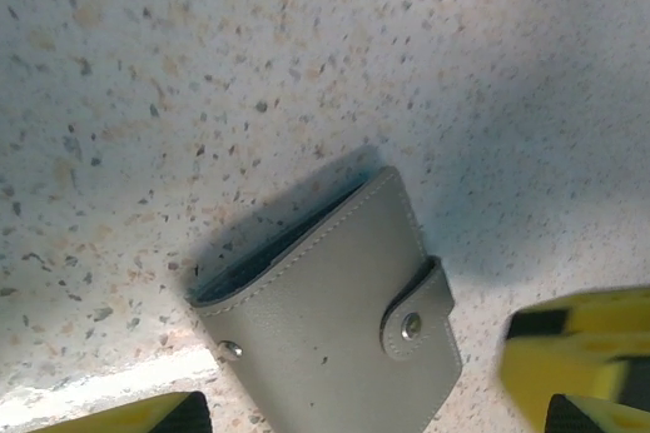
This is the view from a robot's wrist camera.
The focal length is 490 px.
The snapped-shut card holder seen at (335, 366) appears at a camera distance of 15 centimeters.
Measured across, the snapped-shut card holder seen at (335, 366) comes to 8 centimeters.
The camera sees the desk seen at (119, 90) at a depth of 12 centimeters.
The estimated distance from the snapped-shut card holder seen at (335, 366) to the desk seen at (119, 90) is 10 centimeters.
